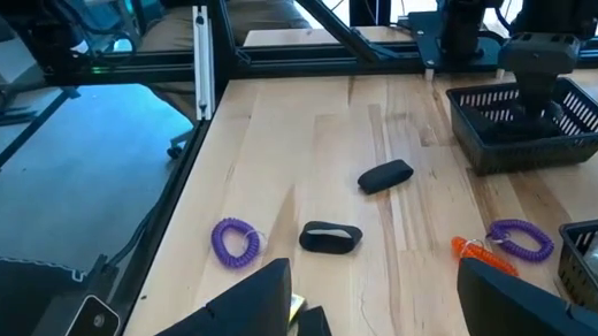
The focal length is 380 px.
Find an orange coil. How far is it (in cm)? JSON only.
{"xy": [466, 247], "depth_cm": 33.1}
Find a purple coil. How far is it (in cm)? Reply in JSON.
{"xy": [232, 224], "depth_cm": 36.6}
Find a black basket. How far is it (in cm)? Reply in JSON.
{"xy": [527, 155], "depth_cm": 38.7}
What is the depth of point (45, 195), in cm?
157.7
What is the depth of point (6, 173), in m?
1.69
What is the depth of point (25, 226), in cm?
145.9
